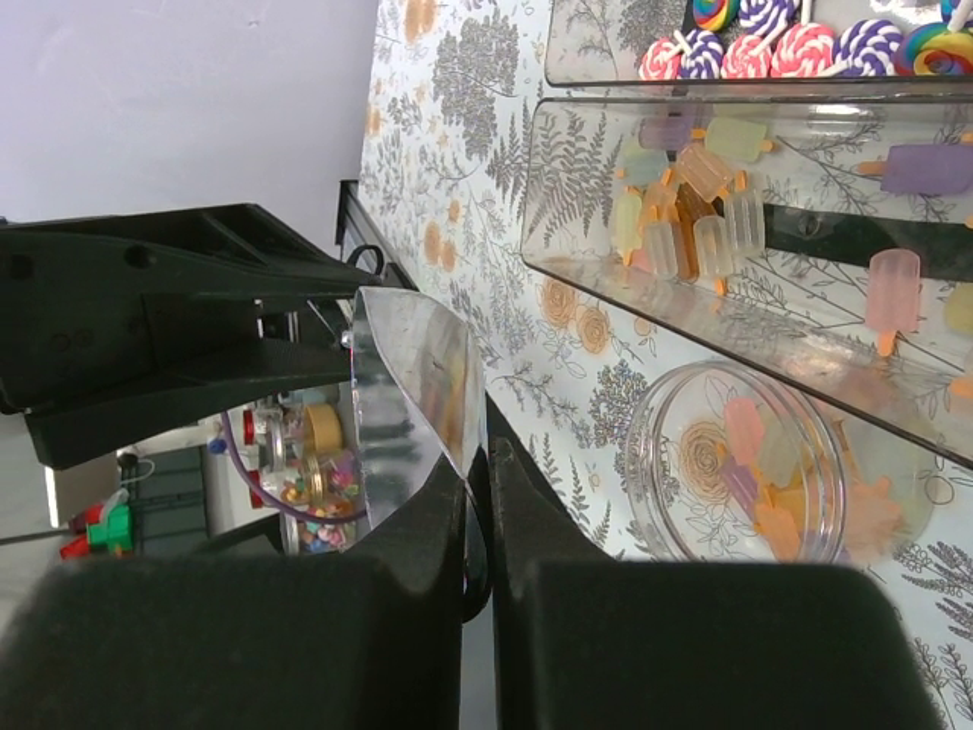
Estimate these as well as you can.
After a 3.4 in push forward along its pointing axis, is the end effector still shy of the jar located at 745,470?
no
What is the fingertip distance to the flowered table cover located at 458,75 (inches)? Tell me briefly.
16.9 in in a straight line.
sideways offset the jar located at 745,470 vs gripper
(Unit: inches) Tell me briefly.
Approximately 4.5 in right.
